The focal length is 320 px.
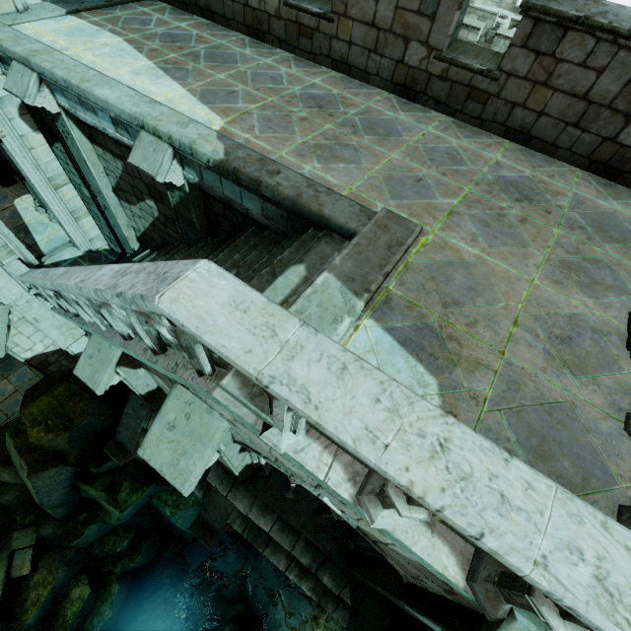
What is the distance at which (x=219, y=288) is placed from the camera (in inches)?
64.0

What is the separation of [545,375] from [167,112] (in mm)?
5926

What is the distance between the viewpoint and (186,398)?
11.1 ft

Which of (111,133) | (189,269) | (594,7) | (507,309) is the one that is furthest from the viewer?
(111,133)

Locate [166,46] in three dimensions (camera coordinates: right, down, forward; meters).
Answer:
(-2.93, -5.28, 6.20)

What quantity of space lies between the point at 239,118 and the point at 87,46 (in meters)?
3.65

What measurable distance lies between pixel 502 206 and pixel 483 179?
61cm

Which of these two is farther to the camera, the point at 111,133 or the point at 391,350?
the point at 111,133

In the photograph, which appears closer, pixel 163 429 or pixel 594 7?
pixel 163 429

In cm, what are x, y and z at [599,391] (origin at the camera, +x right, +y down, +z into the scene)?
(267, 72, 296)

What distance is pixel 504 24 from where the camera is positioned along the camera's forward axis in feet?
134

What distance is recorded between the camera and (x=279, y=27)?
21.1 feet

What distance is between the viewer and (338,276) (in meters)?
3.27

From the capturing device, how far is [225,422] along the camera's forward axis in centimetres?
325

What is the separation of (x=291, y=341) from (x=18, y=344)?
12.1m

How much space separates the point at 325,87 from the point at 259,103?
1.47m

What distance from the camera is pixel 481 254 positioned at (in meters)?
3.83

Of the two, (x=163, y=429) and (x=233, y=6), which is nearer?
(x=163, y=429)

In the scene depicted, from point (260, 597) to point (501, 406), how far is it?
21272 millimetres

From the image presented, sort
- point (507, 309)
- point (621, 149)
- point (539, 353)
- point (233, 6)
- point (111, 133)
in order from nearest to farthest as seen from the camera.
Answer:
point (539, 353), point (507, 309), point (621, 149), point (111, 133), point (233, 6)

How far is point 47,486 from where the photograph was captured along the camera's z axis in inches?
411

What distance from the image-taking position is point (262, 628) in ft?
54.7

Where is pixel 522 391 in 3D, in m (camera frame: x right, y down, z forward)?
(1.88, 0.70, 2.87)
